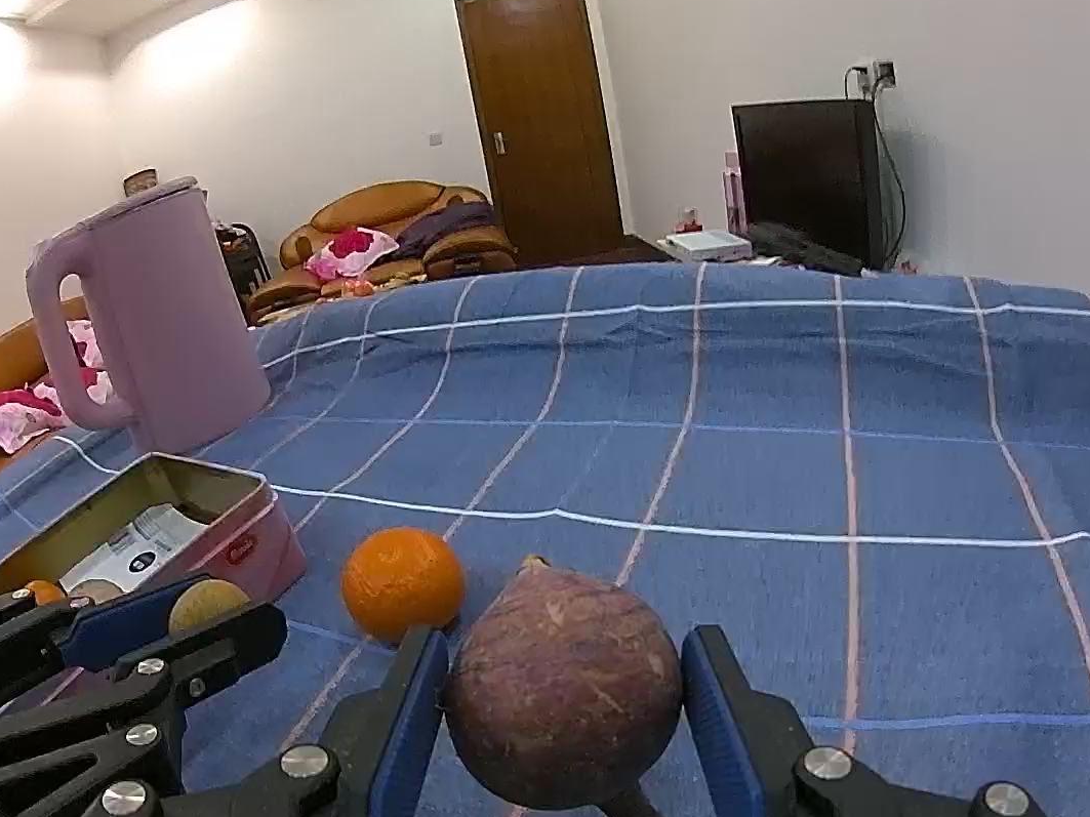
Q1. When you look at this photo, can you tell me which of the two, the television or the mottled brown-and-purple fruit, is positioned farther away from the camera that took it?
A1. the television

